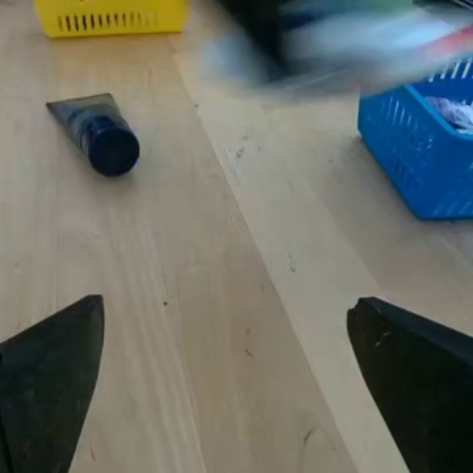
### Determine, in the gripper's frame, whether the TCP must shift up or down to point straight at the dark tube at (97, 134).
up

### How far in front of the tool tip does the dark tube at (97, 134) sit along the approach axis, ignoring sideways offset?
approx. 0.137 m

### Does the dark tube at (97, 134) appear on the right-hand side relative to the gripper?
no

